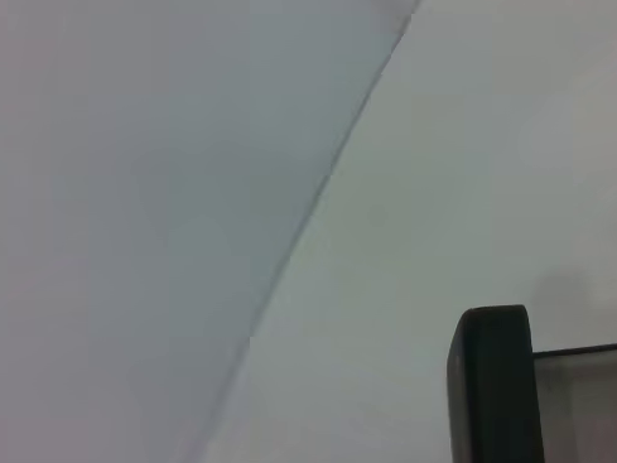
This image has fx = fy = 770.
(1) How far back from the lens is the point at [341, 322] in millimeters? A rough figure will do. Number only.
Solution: 440
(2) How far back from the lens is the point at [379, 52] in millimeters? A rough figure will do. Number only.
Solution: 506
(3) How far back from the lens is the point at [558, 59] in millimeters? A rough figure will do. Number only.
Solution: 457
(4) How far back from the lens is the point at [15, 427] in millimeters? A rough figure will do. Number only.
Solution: 379
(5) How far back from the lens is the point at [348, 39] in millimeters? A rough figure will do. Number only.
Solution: 479
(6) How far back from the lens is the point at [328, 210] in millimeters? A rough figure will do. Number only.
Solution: 490
